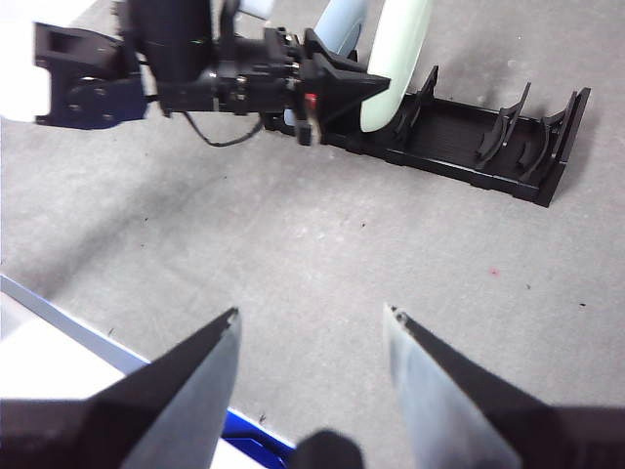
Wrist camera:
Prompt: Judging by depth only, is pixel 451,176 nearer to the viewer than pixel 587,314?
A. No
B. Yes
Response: A.

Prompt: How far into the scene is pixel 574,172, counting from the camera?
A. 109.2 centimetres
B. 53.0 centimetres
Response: B.

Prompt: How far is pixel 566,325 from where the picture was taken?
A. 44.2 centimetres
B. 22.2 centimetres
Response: A.

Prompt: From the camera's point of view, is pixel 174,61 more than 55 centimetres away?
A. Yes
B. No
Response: B.

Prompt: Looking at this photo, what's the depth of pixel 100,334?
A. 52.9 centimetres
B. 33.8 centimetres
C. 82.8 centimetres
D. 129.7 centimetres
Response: A.

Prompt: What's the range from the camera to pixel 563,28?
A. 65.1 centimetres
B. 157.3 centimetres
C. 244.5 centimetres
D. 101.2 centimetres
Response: A.

